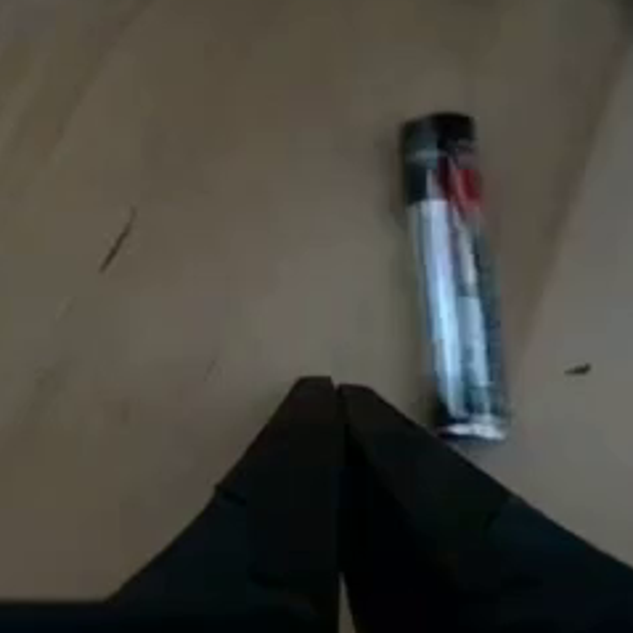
Input: Tell me how far into the scene the battery sits, measured from the camera.
Output: 10.8 cm
Input: Give an estimate of the overall length of the battery.
Output: 4.0 cm
